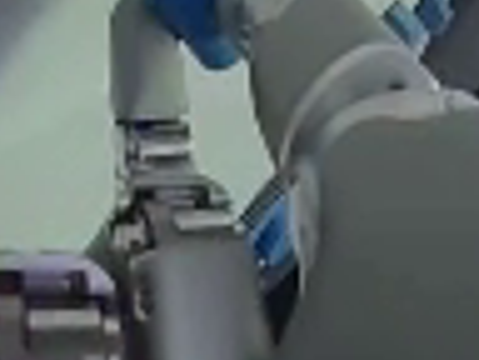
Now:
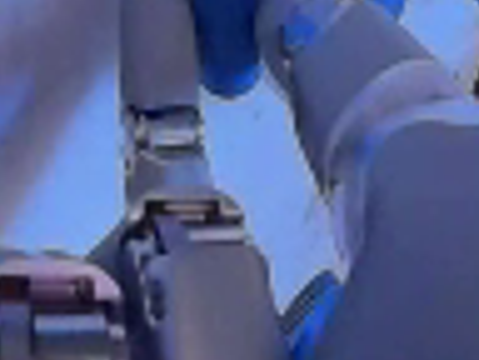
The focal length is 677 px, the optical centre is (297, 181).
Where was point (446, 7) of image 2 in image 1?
out of view
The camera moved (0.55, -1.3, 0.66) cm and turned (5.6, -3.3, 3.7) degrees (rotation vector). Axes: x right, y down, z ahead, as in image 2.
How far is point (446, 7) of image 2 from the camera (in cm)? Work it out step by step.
In image 1: out of view, so can't triangulate
Depth by eye ~ 27.9 cm
